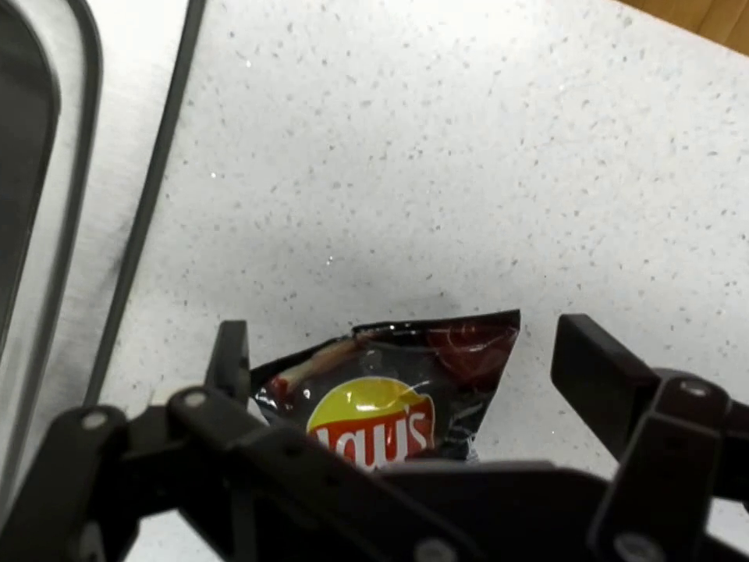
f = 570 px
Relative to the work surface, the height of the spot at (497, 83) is 0.0 centimetres.
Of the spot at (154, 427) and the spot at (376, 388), the spot at (376, 388) is lower.
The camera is 25.6 centimetres above the work surface.
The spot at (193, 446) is 16.3 centimetres above the work surface.
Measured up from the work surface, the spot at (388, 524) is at 19.6 centimetres.
